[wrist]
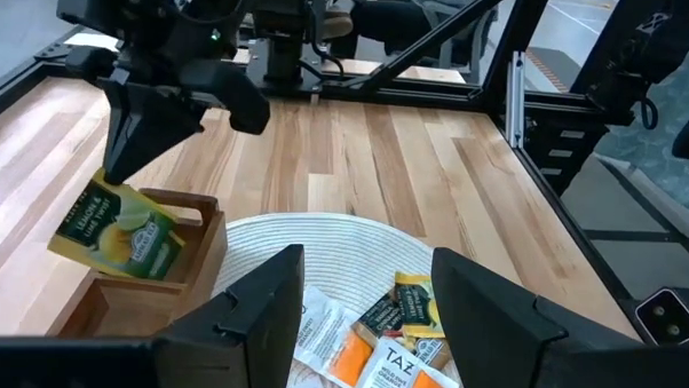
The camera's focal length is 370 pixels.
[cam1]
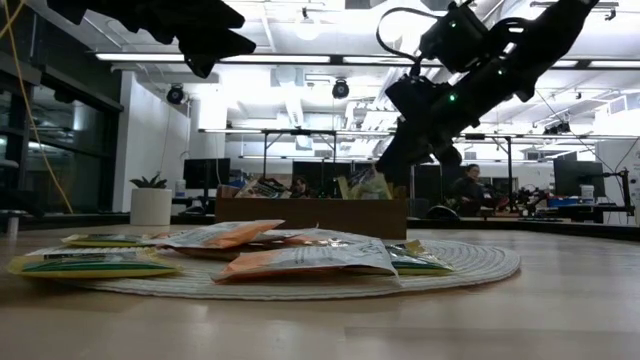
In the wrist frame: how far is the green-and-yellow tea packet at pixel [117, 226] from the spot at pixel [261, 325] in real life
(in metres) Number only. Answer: 0.265
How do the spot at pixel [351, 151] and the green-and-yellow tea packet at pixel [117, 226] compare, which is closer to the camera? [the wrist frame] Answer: green-and-yellow tea packet at pixel [117, 226]
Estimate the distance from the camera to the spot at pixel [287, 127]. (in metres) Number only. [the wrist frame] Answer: 0.548
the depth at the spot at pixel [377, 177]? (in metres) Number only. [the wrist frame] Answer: 0.481
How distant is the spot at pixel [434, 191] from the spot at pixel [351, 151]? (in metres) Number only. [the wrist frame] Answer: 0.127
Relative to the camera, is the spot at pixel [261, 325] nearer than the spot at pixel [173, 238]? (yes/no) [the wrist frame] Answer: Yes.
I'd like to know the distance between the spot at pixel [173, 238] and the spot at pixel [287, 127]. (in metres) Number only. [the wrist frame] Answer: 0.274
